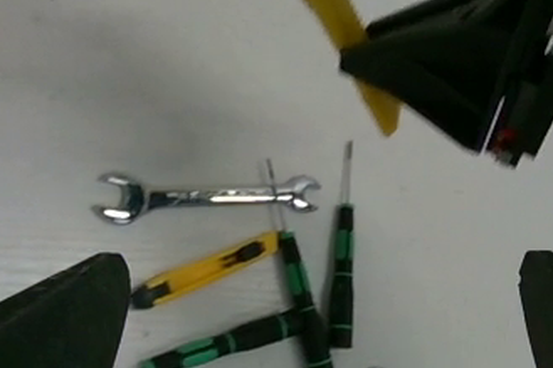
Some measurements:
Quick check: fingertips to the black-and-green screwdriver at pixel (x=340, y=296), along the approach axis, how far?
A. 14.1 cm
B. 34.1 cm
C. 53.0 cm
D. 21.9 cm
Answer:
A. 14.1 cm
